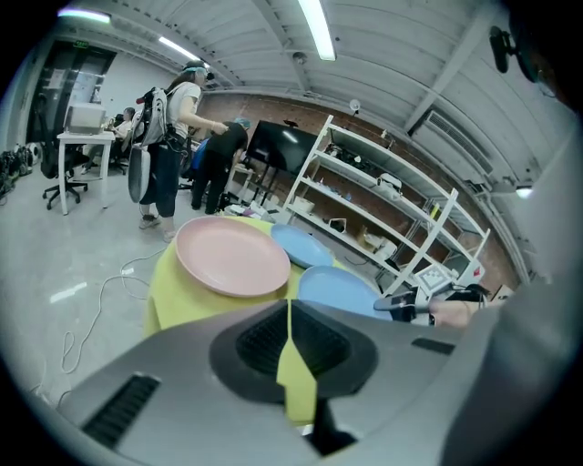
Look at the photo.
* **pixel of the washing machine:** no washing machine visible
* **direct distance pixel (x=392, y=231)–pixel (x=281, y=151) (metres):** 2.03
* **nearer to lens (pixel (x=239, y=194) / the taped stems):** not in this picture
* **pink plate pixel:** (x=231, y=257)
